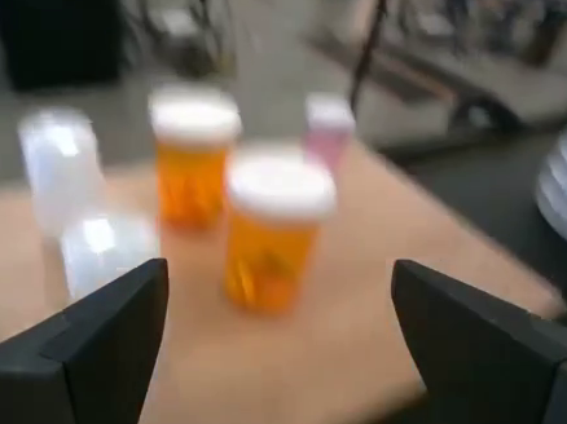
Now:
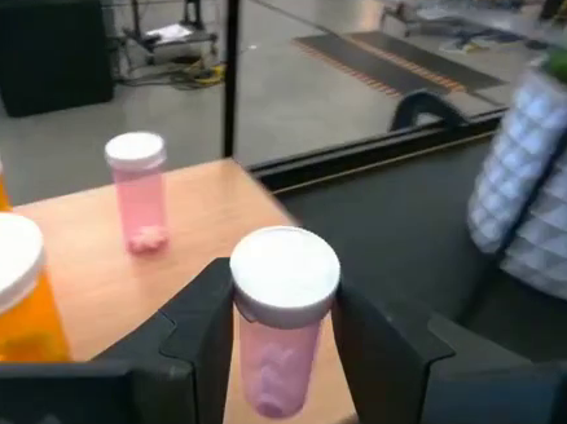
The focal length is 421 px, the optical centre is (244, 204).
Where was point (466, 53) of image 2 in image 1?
[463, 63]
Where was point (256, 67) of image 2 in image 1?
[261, 63]
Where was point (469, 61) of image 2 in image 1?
[466, 70]
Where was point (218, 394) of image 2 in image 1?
on the gripper
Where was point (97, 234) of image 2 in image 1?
hidden
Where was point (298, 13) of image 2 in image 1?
[297, 15]
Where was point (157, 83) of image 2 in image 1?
[163, 70]
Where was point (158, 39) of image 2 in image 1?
[165, 28]
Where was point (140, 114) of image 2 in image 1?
[147, 100]
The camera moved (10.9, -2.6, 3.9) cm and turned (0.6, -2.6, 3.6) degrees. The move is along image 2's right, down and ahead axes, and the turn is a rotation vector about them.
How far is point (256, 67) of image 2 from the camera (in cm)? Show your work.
Match in image 1: (261, 63)
Lens distortion: small
Without the rotation = (261, 63) rotated by (-0.6, 2.6, -3.6) degrees = (271, 66)
Disparity in x = 271 - 256 = 15 px
Pixels from centre = 271 - 244 = 27 px
Depth = (focal length × move right - pixels from centre × move ahead) / disparity = (421 × 10.9 - 27 × 3.9) / 15 = (4588.9 - 105.3) / 15 = 4483.6 / 15 = 298.9 cm
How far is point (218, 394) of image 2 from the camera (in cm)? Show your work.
Match in image 1: it moves with the camera, so can't triangulate
Depth ≈ 8.1 cm
